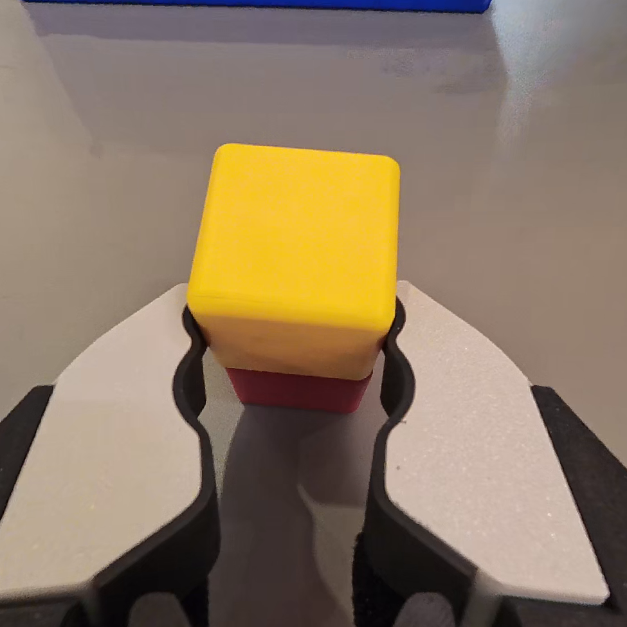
How far does the camera sit from the spot at pixel [145, 485]?
72 mm
The spot at pixel [422, 551] vs the spot at pixel [92, 87], which is nearer the lens?
The spot at pixel [422, 551]
I'm trying to figure out how much farther back the spot at pixel [146, 89] is than the spot at pixel [474, 283]. Any idea?
54 mm
Who is nearer to the camera, the spot at pixel [132, 463] or the spot at pixel [357, 472]?
The spot at pixel [132, 463]
